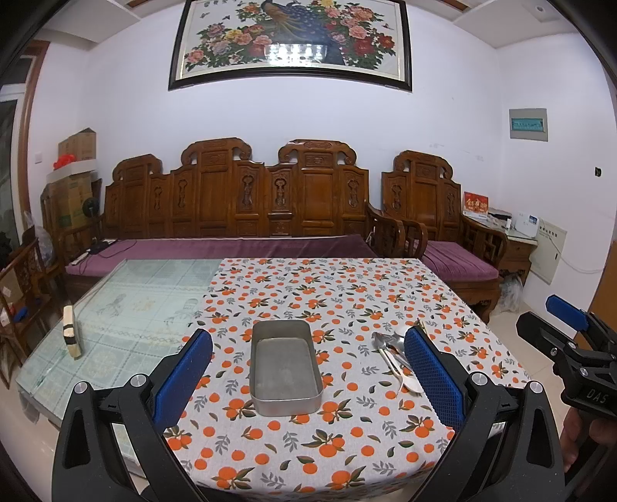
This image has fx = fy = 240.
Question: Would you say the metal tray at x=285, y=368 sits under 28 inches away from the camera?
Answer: yep

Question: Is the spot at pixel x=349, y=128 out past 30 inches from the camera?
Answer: yep

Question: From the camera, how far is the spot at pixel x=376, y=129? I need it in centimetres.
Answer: around 144.3 centimetres

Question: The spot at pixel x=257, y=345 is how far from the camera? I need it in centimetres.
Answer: around 50.0 centimetres

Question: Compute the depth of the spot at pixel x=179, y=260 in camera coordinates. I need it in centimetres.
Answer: around 89.9 centimetres

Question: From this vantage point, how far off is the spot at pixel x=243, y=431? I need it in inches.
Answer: around 12.1 inches

